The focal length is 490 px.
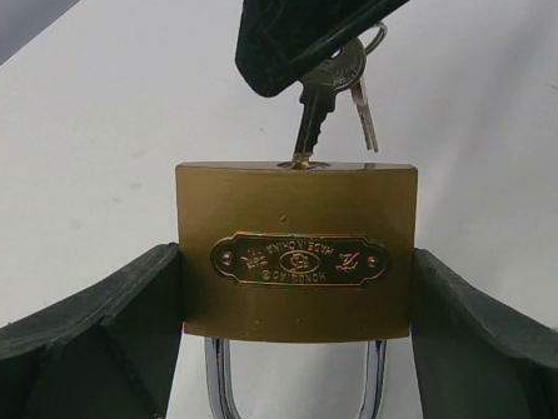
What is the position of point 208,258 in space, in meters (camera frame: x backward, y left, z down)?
(-0.140, 0.020, 0.014)

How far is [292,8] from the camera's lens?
112 millimetres

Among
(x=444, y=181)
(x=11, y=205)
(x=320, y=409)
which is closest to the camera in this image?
(x=320, y=409)

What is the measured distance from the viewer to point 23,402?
0.215 feet

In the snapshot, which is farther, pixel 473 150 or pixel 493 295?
pixel 473 150

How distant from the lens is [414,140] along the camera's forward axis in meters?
0.299

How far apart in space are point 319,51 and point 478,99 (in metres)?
0.225

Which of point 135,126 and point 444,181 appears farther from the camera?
point 135,126

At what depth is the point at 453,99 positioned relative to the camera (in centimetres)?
31.0

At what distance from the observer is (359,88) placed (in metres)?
0.145

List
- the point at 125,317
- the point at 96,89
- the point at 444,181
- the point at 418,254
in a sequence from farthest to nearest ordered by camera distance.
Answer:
the point at 96,89, the point at 444,181, the point at 418,254, the point at 125,317

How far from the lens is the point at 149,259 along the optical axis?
130mm

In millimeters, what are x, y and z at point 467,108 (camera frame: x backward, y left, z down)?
(-302, -120, -64)

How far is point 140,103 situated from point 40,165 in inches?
3.53

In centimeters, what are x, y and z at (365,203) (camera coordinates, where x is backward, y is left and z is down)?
(-13.4, -2.4, -0.2)

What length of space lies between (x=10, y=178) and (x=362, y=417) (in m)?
0.339

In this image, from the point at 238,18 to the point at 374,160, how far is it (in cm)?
21.7

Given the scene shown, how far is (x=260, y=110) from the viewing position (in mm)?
354

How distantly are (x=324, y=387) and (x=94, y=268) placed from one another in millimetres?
165

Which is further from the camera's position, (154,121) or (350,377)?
(154,121)

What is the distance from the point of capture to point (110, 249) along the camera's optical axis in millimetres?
315

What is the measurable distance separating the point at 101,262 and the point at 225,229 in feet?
0.654

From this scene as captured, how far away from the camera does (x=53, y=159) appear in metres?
0.386
